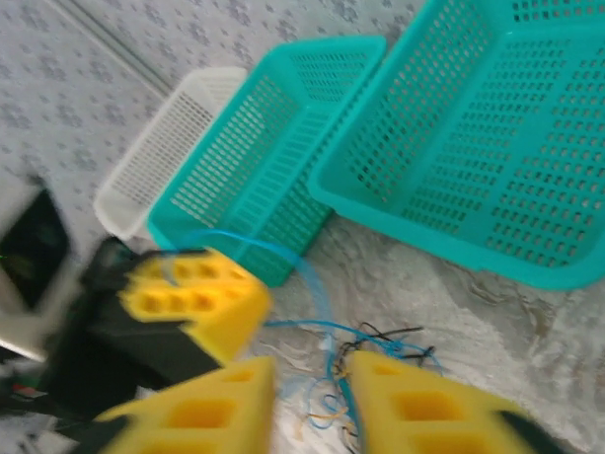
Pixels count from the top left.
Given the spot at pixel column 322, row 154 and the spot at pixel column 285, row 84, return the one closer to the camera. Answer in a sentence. For the spot at pixel column 322, row 154 versus the spot at pixel column 285, row 84, closer to the camera is the spot at pixel column 322, row 154.
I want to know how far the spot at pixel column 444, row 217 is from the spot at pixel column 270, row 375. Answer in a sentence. As the crow flies, the spot at pixel column 444, row 217 to the spot at pixel column 270, row 375 is 0.341 metres.
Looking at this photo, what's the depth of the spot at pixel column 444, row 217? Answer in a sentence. The range from the camera to the spot at pixel column 444, row 217 is 0.390 metres.
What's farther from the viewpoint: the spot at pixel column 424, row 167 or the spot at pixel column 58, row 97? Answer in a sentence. Of the spot at pixel column 424, row 167 and the spot at pixel column 58, row 97, the one with the larger depth is the spot at pixel column 58, row 97.
